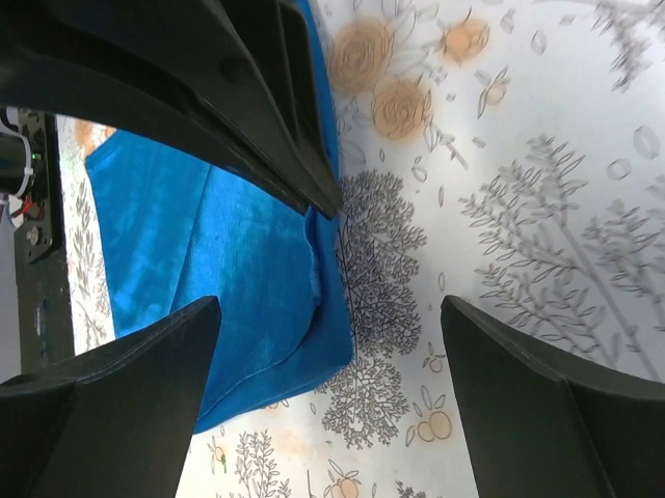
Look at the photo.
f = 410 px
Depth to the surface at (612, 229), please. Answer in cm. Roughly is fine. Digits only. 14
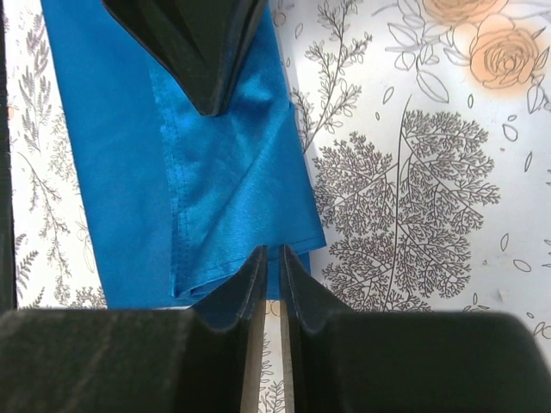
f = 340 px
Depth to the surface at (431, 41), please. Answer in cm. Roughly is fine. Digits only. 16
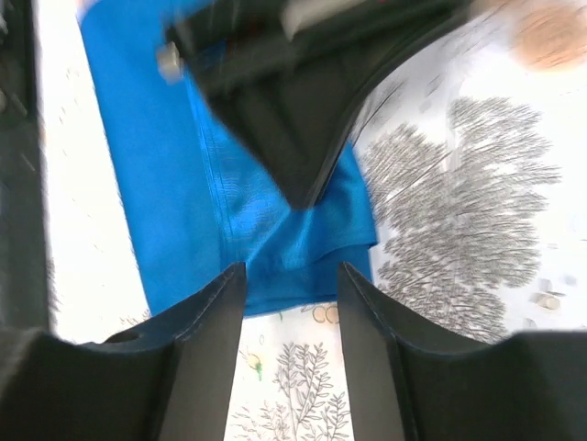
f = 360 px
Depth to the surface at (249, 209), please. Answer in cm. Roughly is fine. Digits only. 21
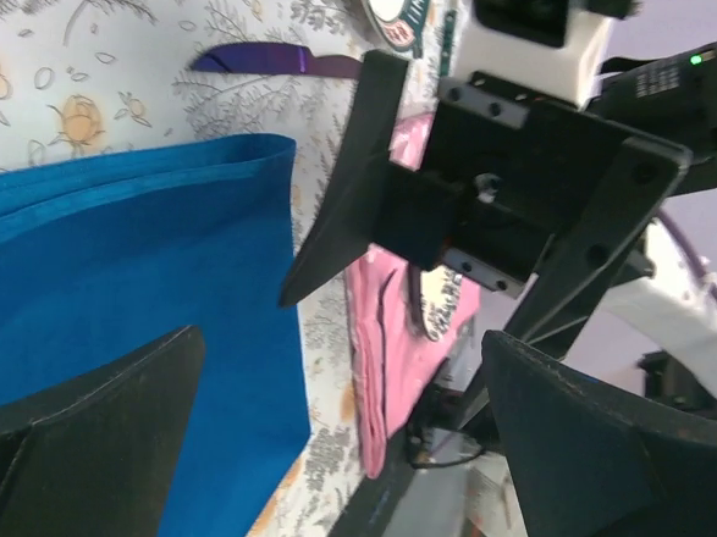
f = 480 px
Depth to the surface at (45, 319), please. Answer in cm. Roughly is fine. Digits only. 18
